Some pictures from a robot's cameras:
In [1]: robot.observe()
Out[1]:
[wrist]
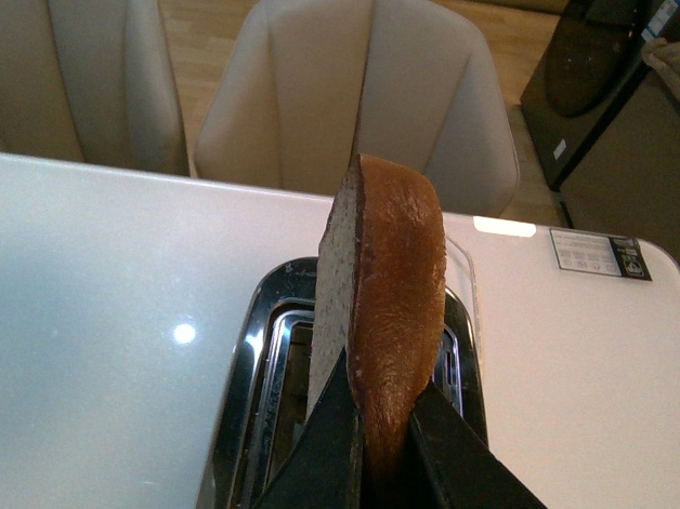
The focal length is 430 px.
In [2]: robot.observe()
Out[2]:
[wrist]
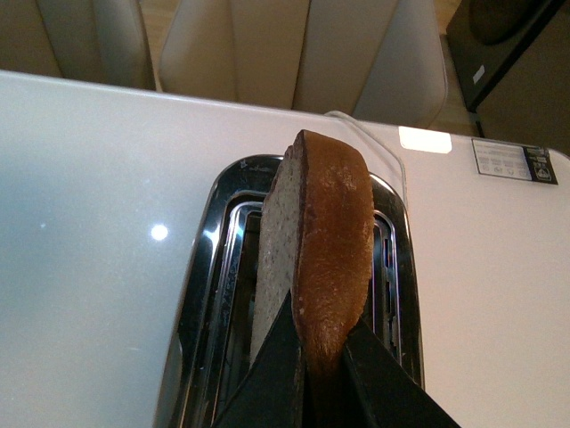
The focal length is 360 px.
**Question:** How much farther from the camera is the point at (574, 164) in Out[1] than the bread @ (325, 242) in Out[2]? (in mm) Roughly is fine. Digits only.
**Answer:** 1590

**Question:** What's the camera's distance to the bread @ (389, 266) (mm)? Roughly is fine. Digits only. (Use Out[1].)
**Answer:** 83

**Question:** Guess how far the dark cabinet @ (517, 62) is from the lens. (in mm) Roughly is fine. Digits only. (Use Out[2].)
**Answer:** 1402

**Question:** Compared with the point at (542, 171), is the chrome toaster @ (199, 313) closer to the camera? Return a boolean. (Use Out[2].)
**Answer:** True

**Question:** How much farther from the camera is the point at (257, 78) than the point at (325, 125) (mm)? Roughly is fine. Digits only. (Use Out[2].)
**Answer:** 127

